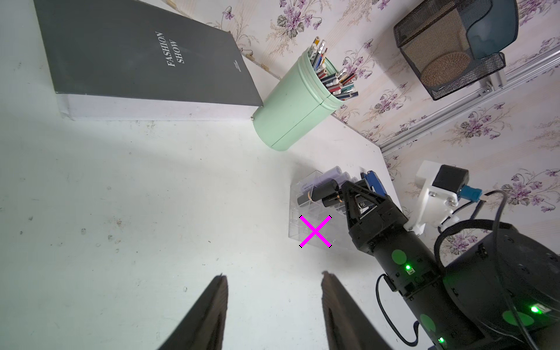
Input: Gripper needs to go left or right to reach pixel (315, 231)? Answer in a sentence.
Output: Pixel (315, 231) lies to the gripper's right.
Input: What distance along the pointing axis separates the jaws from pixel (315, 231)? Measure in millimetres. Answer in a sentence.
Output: To be level with pixel (315, 231), the gripper must still advance 234 millimetres.
